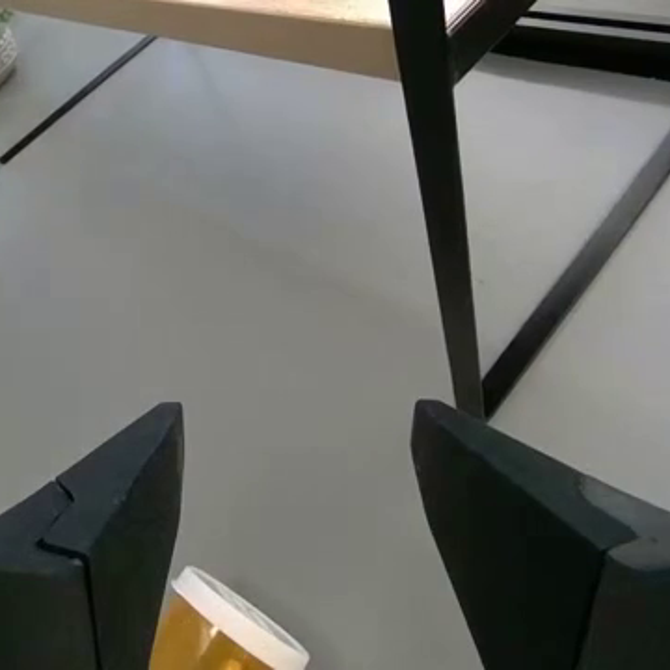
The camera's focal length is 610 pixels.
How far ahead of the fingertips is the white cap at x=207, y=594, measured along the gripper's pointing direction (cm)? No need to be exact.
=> 4 centimetres
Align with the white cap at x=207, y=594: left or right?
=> Left
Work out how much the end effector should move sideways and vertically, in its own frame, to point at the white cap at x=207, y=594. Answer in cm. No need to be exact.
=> Left: 2 centimetres, down: 8 centimetres
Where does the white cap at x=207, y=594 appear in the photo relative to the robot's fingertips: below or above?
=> Below
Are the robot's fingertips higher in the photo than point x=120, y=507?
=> Yes
